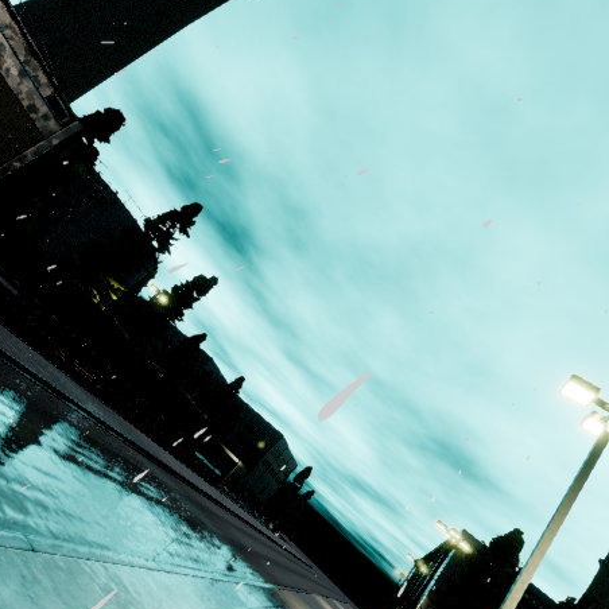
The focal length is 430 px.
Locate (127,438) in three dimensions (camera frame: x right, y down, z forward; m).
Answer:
(-10.81, 8.30, 26.00)

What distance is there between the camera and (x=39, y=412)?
15.2 meters

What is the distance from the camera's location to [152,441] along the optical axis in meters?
38.9

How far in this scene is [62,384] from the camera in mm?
22682

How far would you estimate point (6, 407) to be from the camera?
12521mm

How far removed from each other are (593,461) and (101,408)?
26897mm

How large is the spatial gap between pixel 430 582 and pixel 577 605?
27937 millimetres

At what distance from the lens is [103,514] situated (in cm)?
1161

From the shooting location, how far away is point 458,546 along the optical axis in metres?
45.5

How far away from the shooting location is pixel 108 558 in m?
8.51

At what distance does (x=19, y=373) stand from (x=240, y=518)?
39.1m

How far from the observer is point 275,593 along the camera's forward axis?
22.8 meters

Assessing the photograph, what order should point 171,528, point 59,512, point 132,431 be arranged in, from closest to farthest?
point 59,512 → point 171,528 → point 132,431

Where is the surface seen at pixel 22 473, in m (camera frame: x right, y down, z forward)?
(-6.29, 3.81, 9.46)

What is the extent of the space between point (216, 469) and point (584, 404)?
169 ft

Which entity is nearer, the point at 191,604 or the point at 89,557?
the point at 89,557

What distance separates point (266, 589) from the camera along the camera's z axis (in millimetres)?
21370

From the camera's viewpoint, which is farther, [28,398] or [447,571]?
[447,571]

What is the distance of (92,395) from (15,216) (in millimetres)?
14753

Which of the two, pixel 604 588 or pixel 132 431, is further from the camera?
pixel 604 588

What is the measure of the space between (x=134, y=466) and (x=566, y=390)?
19736mm

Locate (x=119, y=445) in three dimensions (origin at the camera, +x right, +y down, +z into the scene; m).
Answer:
(-10.15, 7.82, 23.33)

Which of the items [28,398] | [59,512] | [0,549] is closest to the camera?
[0,549]
